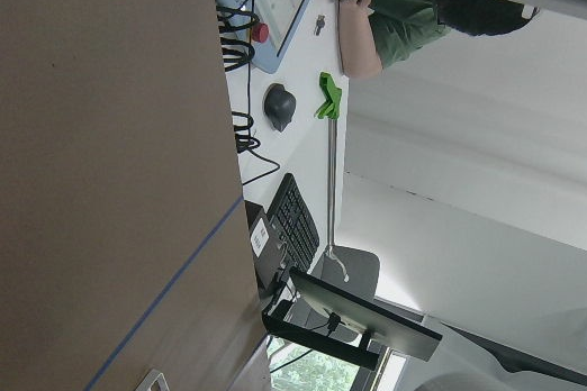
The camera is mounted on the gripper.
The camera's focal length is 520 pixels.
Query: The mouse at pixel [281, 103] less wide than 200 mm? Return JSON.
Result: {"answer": true}
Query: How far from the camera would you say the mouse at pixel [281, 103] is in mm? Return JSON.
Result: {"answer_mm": 972}
